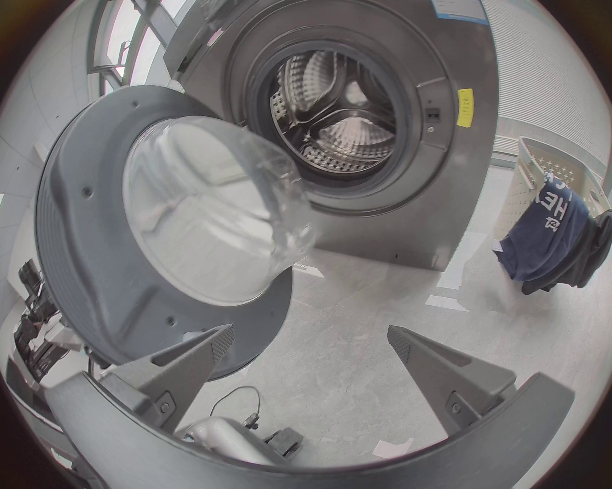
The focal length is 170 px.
> Hey, which is nearer the camera, the point at (455, 241) or the point at (415, 139)?
That's the point at (415, 139).
> Say the depth of the point at (363, 111).
Roughly 42.3cm.
> What is the depth value of the point at (435, 262)?
Depth: 41.8cm.
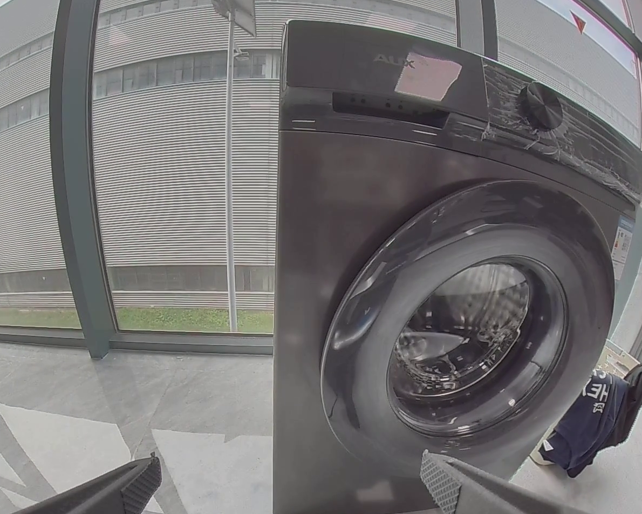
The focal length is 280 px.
> Hey, which is nearer the camera, the point at (374, 285) or the point at (168, 241)?
That's the point at (374, 285).
> Say the depth of the point at (296, 272).
Roughly 31.5cm.
> What is the depth value of the point at (121, 154)?
Depth: 91.2cm.
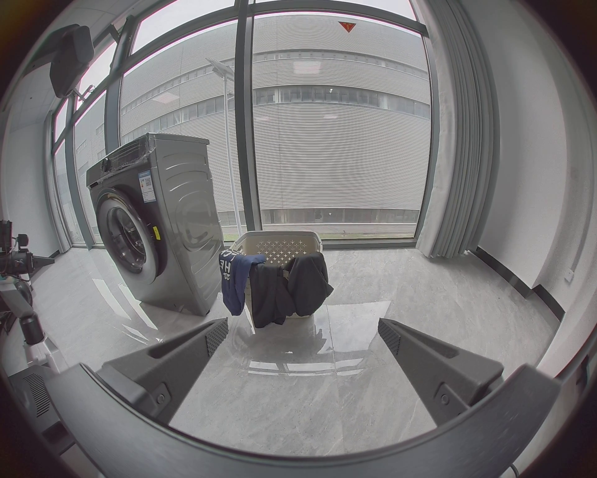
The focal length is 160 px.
> Hey, which is nearer the camera, the point at (402, 141) or the point at (179, 148)?
That's the point at (179, 148).
> Say the depth of the point at (153, 236).
Roughly 49.0cm.
> What is the depth value of the point at (407, 208)?
Depth: 126.0cm.
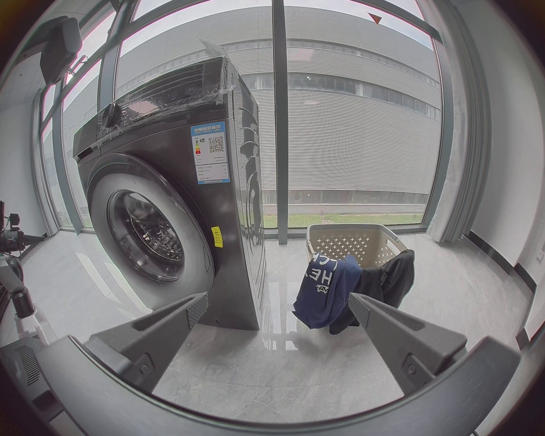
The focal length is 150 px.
> Hey, which is nearer the camera, the point at (288, 232) or the point at (335, 329)?
That's the point at (335, 329).
> Say the depth of the point at (378, 221).
Roughly 119.8cm.
> What is the depth value of the point at (282, 145)?
Depth: 82.2cm.
